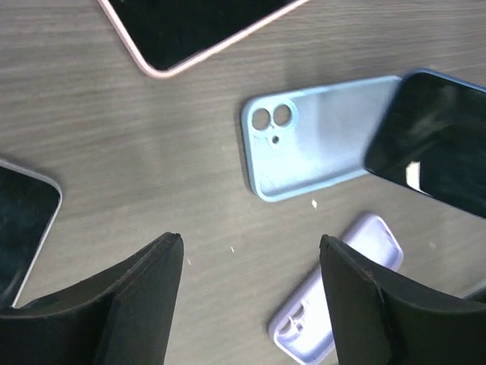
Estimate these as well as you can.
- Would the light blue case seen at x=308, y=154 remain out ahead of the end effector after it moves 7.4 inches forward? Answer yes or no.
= no
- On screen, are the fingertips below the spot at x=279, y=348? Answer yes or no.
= no
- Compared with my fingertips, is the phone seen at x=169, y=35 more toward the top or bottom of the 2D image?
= top
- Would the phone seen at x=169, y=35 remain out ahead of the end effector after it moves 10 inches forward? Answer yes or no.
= no
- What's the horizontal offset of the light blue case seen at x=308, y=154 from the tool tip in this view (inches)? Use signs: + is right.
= +1.8
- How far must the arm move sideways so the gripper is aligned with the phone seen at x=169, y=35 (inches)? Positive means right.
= -1.8
